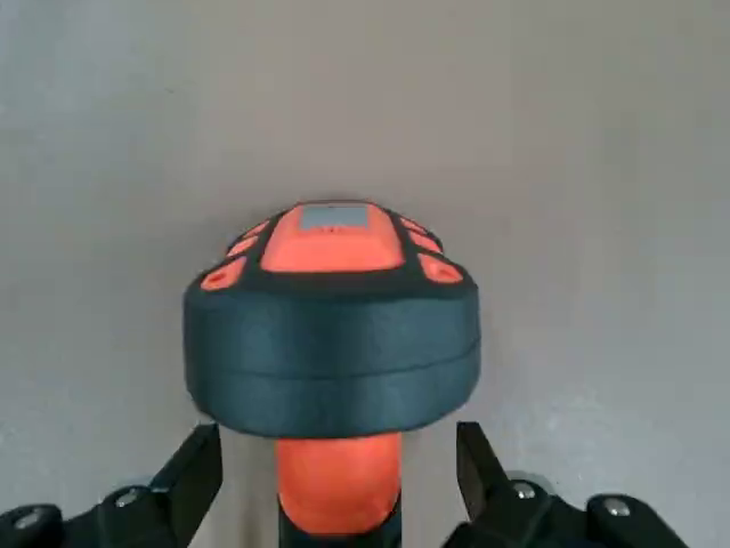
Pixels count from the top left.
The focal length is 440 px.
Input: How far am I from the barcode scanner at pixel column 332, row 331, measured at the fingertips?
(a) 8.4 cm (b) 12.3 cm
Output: a
